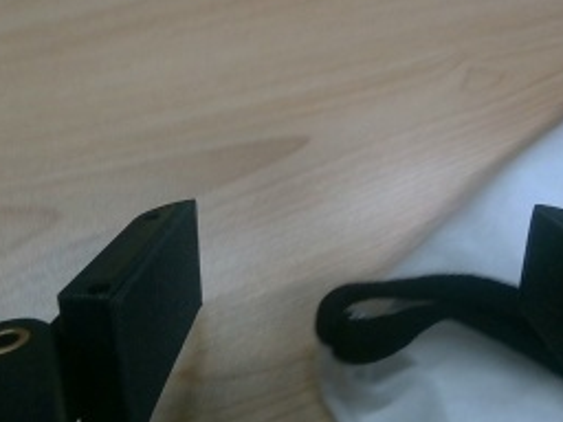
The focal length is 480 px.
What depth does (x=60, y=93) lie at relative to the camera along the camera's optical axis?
144mm

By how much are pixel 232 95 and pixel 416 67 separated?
0.225ft

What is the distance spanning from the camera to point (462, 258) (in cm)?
13.3

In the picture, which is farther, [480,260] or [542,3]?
[542,3]

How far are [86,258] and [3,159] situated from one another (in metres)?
0.038

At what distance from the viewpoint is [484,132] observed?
15.7cm

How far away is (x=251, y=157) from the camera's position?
14.2 cm

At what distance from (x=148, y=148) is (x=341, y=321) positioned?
7.3 cm

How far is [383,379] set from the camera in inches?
4.59

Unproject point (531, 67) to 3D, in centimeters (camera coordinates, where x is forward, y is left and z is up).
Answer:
(17.6, -9.7, 5.6)

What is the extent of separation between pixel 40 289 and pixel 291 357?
0.062 m

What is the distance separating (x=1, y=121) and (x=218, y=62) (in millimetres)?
66

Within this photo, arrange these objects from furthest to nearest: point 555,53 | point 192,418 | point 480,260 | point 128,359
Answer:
point 555,53, point 480,260, point 192,418, point 128,359

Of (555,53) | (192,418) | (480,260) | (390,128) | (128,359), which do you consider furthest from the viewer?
(555,53)

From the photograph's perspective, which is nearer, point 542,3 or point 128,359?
point 128,359

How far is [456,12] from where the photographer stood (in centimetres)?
18.6

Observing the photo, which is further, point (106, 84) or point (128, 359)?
point (106, 84)

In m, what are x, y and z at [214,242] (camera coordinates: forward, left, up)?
(0.128, 0.017, -0.008)

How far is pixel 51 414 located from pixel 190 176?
90 mm

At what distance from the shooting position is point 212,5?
0.170 metres

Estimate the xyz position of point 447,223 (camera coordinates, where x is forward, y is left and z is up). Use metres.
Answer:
(0.139, -0.050, -0.004)

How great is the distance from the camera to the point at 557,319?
8.4 centimetres

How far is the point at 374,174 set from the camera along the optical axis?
144 millimetres
